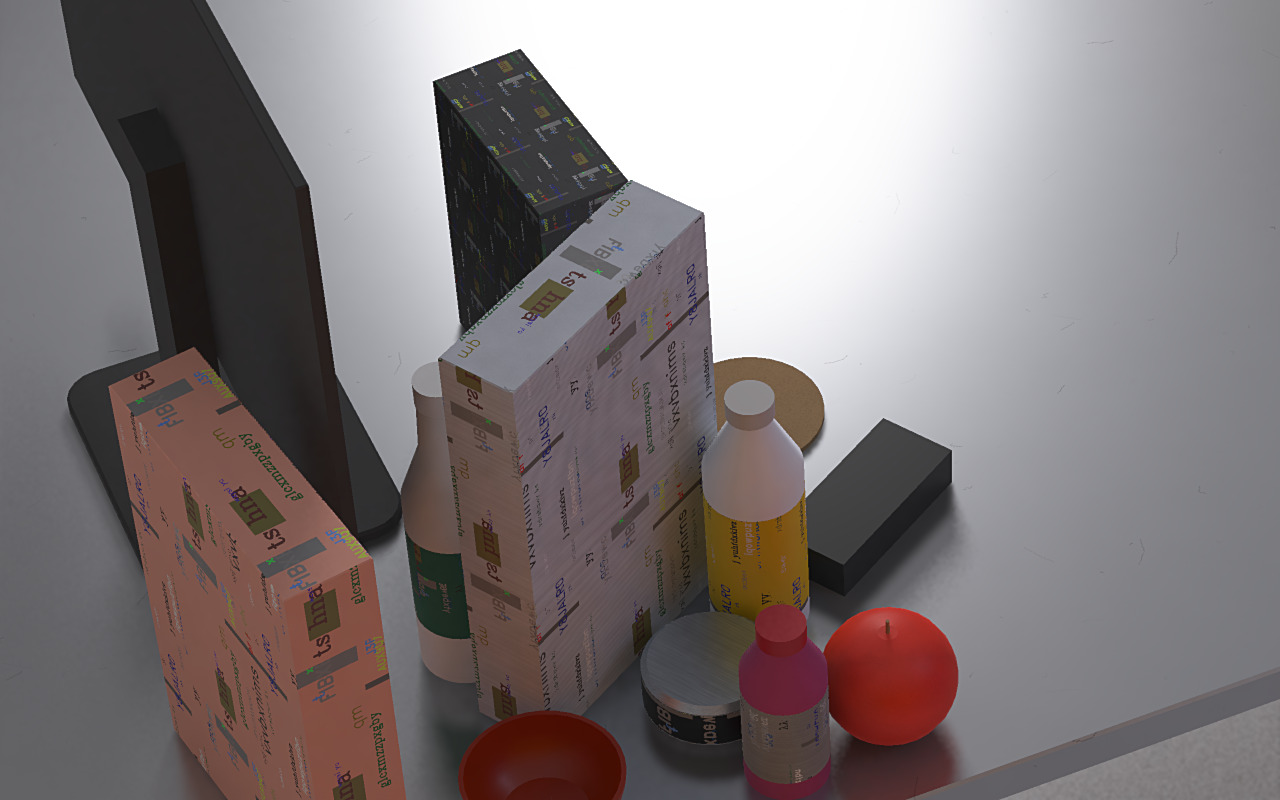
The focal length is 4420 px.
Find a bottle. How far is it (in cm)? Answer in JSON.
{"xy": [784, 707], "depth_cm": 257.8}
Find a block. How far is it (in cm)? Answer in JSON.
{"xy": [871, 502], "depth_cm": 276.9}
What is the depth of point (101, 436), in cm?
287.6
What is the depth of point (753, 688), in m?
2.58
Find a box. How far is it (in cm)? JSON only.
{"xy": [254, 598], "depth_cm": 241.9}
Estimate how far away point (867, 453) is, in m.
2.80
